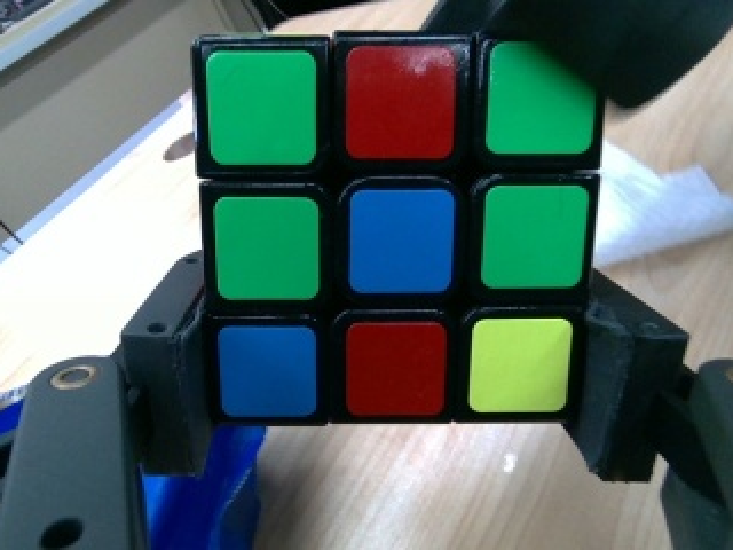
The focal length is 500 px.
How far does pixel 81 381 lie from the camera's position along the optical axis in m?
0.066

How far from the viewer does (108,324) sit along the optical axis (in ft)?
0.941

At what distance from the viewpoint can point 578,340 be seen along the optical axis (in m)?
0.078

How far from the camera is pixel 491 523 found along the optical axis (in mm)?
149

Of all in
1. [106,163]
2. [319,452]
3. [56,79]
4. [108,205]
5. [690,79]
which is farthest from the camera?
[106,163]

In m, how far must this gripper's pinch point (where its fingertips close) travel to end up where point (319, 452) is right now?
0.097

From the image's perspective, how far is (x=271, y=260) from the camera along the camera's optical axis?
0.076 metres

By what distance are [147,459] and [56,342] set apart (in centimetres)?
27.2

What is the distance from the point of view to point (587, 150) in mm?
74

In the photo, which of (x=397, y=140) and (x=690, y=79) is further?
(x=690, y=79)

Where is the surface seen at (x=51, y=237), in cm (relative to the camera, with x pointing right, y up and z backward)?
(-27.3, 3.3, -40.8)

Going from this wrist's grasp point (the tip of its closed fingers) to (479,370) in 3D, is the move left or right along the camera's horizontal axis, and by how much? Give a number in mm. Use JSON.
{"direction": "right", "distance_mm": 17}

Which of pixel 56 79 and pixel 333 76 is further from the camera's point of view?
pixel 56 79

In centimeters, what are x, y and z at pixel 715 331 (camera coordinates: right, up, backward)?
(11.1, -1.8, -16.7)

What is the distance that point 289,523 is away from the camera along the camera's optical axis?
168 mm

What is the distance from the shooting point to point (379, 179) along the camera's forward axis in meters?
0.074

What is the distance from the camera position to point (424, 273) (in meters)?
0.078

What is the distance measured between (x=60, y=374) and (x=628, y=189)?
0.218 m

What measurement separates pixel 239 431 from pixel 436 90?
0.125 meters

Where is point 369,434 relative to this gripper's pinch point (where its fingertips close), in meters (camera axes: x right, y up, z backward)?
(0.001, -0.056, -0.070)

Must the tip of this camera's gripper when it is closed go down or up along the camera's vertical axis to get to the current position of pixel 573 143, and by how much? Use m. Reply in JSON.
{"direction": "up", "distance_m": 0.021}

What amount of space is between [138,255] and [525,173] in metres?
0.314

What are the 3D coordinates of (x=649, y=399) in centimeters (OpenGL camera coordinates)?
(3.8, -1.7, -7.1)

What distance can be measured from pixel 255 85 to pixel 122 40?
1.721 meters

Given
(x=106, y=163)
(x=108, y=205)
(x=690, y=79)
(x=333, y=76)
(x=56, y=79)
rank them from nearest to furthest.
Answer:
(x=333, y=76)
(x=690, y=79)
(x=108, y=205)
(x=56, y=79)
(x=106, y=163)

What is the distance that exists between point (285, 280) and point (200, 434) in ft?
0.092

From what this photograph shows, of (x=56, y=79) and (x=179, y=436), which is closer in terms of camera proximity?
(x=179, y=436)
